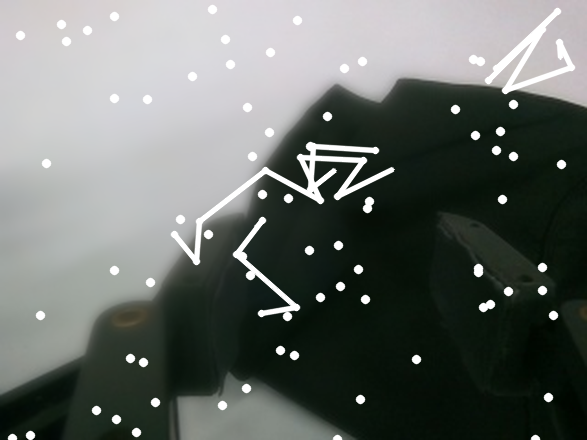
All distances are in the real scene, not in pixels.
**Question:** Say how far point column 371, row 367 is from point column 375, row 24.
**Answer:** around 0.206 m

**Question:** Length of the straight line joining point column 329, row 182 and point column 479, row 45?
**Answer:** around 0.162 m

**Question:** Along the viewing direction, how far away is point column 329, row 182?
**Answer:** around 0.169 m

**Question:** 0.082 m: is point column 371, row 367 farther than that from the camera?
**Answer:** yes

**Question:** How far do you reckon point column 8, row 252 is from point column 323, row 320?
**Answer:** around 0.111 m

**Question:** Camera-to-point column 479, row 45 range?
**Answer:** around 0.249 m

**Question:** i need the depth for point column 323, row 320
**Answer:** around 0.133 m

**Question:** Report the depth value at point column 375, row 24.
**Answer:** around 0.243 m

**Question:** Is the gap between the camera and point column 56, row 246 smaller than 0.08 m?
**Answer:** no

